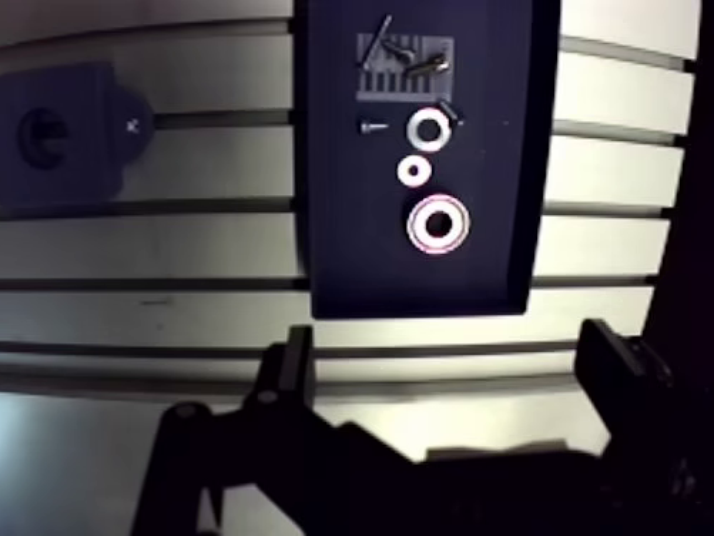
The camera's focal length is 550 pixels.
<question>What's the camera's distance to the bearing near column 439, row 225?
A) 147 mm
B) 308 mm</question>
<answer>B) 308 mm</answer>
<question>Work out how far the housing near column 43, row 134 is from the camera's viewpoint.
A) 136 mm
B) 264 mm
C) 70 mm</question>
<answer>B) 264 mm</answer>
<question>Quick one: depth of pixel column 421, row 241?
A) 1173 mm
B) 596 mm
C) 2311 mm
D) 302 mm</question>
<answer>D) 302 mm</answer>
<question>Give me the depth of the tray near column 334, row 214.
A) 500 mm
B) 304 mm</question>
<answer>B) 304 mm</answer>
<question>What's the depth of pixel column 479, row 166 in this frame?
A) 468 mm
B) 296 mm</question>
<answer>B) 296 mm</answer>
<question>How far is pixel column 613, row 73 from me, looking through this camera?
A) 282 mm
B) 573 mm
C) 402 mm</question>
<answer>A) 282 mm</answer>
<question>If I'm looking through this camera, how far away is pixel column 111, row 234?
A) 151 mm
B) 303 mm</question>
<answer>B) 303 mm</answer>
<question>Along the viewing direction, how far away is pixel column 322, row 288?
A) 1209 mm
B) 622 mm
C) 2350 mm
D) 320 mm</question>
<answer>D) 320 mm</answer>
